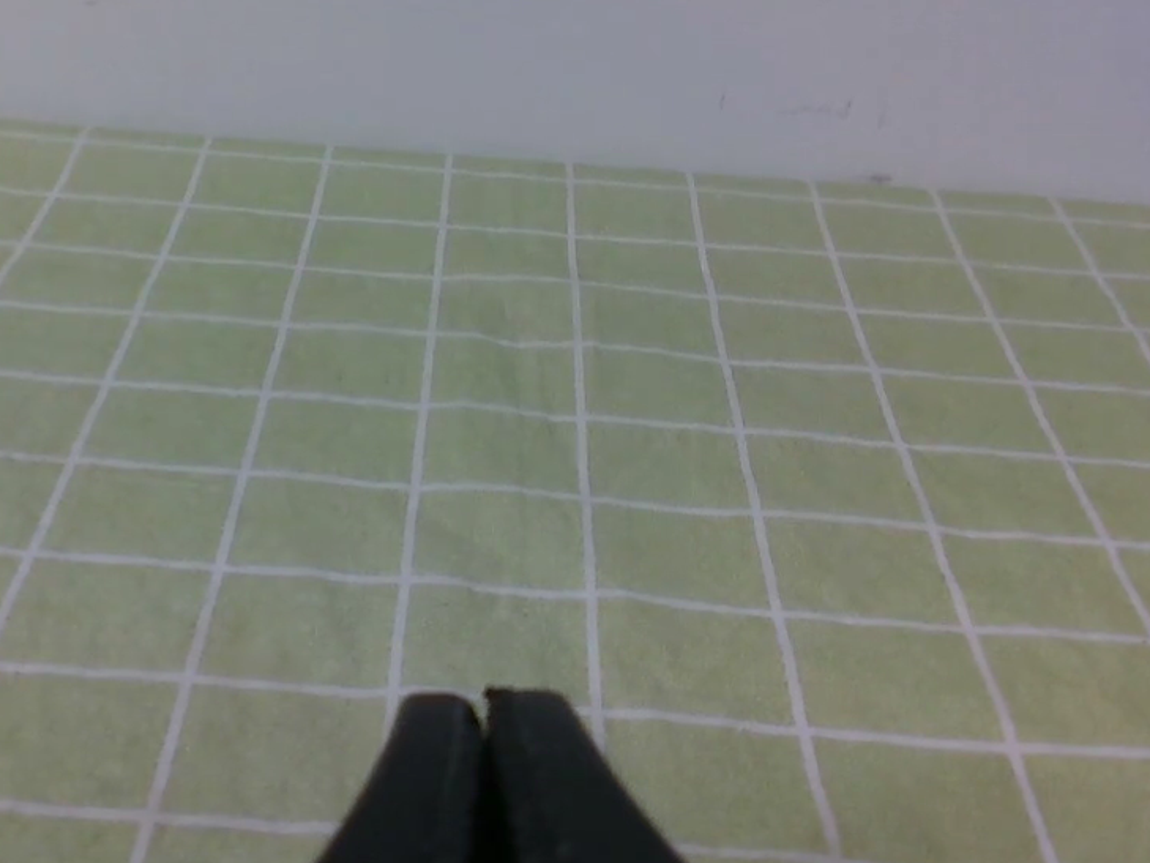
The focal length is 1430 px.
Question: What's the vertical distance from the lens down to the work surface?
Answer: It's 239mm up.

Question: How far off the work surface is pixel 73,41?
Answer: It's 32mm up.

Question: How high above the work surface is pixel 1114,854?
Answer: It's 0mm up.

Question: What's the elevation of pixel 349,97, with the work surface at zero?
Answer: It's 19mm up.

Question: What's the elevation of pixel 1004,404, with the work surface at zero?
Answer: Its height is 0mm.

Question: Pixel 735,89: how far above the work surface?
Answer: It's 35mm up.

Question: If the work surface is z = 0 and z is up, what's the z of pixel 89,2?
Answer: It's 48mm up.

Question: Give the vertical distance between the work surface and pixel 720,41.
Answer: It's 52mm up.

